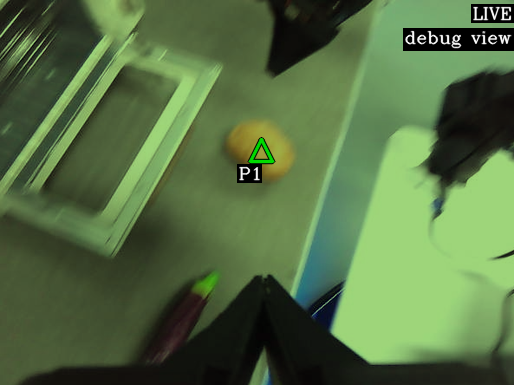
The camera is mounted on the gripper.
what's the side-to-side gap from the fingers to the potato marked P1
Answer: 0.3 cm left.
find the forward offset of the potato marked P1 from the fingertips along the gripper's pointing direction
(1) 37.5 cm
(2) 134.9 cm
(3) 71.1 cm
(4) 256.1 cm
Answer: 1
